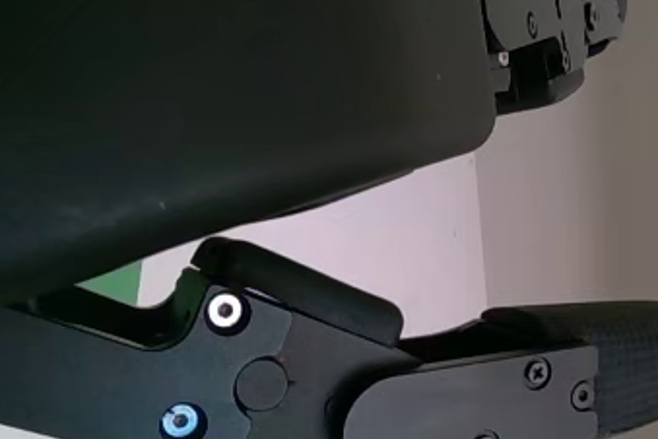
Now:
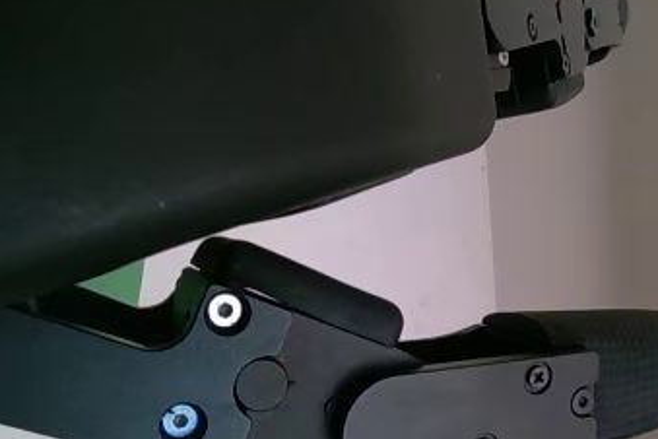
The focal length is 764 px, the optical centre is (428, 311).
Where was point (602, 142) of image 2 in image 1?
[590, 135]
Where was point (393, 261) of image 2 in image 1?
[383, 264]
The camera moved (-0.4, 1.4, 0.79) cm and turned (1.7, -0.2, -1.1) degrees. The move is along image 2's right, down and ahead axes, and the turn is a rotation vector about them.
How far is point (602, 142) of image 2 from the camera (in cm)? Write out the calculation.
Same point in image 1: (590, 135)
Lens distortion: small
Without the rotation = (590, 135) rotated by (-1.7, 0.2, 1.1) degrees = (595, 162)
Disparity in y = 162 - 142 = 20 px
Pixels from centre = 162 - 311 = -149 px
Depth = (focal length × move down - pixels from centre × move ahead) / disparity = (764 × 1.4 - (-149) × 0.79) / 20 = (1069.6 - (-117.71)) / 20 = 1187.31 / 20 = 59.4 cm
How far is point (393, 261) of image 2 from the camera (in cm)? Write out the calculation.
Same point in image 1: (383, 264)
Lens distortion: small
Without the rotation = (383, 264) rotated by (-1.7, 0.2, 1.1) degrees = (386, 286)
Disparity in y = 286 - 261 = 25 px
Pixels from centre = 286 - 311 = -25 px
Depth = (focal length × move down - pixels from centre × move ahead) / disparity = (764 × 1.4 - (-25) × 0.79) / 25 = (1069.6 - (-19.75)) / 25 = 1089.35 / 25 = 43.6 cm
